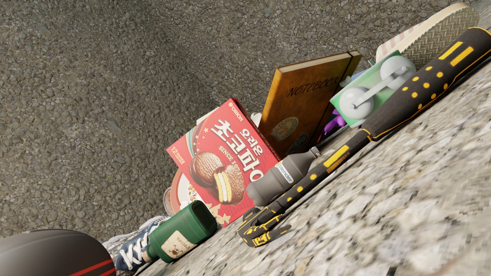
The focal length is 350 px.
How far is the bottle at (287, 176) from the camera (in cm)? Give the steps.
Endpoints: (251, 199), (318, 150)
Actual span ≈ 11.0 cm
Span in the image = √((318 - 251)² + (199 - 150)²) = 83 px
Distance from the camera = focal length · actual span / span in the image = 350 · 11.0 / 83 = 46.4 cm
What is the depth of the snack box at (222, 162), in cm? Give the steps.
Endpoints: (194, 126), (253, 206)
Actual span ≈ 15.7 cm
Span in the image = √((253 - 194)² + (206 - 126)²) = 99 px
Distance from the camera = focal length · actual span / span in the image = 350 · 15.7 / 99 = 55.5 cm
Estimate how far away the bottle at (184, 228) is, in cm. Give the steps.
Endpoints: (144, 260), (210, 212)
Actual span ≈ 13.5 cm
Span in the image = √((210 - 144)² + (260 - 212)²) = 82 px
Distance from the camera = focal length · actual span / span in the image = 350 · 13.5 / 82 = 57.6 cm
